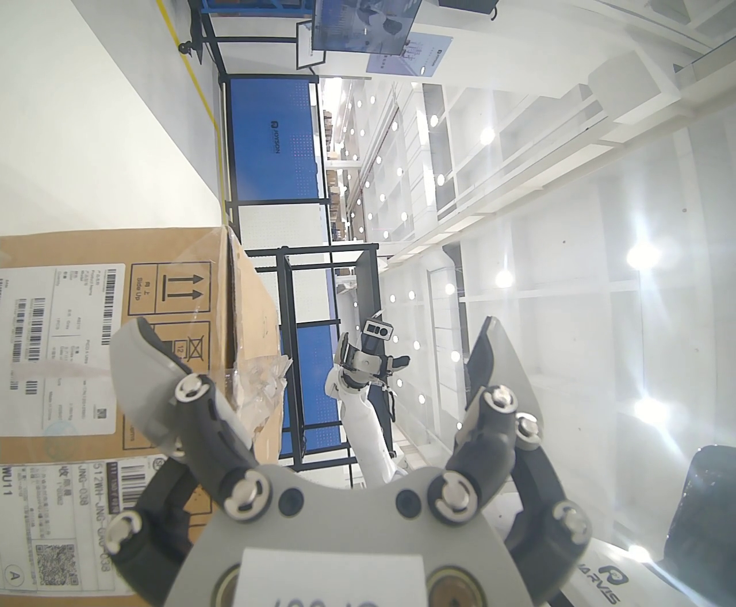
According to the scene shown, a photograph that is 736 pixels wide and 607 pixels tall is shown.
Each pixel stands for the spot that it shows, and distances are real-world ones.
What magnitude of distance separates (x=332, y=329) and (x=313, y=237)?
1.074 metres

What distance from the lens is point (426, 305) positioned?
5.879 metres

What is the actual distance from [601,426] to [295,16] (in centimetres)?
584.4

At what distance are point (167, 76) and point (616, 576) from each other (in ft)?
9.373

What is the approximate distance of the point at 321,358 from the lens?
315.1cm

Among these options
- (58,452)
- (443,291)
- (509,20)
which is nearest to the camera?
(58,452)

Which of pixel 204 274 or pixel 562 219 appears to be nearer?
pixel 204 274

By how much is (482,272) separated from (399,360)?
490.9 cm

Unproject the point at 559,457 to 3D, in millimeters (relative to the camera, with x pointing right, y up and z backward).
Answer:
(3109, -2219, -3923)

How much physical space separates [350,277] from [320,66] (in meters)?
2.408

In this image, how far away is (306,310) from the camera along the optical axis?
314.9cm

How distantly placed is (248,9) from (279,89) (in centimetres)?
83.0

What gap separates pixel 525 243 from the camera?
425.9 cm

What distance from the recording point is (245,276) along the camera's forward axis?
0.200 metres

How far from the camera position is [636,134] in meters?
3.152

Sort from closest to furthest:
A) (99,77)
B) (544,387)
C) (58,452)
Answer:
(58,452) → (99,77) → (544,387)

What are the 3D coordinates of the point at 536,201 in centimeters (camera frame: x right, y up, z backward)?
(283.2, 164.4, -410.6)

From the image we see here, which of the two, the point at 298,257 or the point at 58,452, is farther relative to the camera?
the point at 298,257

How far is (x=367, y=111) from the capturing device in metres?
4.780

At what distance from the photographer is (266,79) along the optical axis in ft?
9.816

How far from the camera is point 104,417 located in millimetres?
144

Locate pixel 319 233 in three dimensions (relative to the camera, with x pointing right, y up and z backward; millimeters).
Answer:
(-366, 857, -3126)

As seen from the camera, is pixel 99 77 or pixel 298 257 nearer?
pixel 99 77
